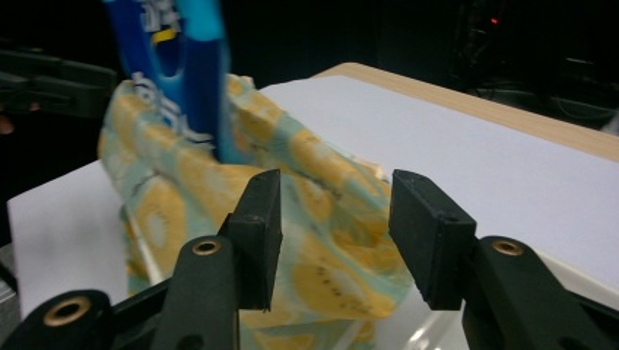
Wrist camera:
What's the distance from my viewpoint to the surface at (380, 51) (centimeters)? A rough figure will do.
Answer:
160 centimeters
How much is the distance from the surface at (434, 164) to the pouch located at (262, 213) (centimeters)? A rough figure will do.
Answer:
32 centimeters
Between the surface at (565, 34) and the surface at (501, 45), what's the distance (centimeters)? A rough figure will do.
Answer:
47 centimeters
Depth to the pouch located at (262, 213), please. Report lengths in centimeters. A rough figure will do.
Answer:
7 centimeters
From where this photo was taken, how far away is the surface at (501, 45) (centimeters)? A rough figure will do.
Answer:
175 centimeters
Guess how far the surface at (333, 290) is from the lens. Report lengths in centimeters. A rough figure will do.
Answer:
15 centimeters
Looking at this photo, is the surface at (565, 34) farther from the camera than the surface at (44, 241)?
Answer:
yes
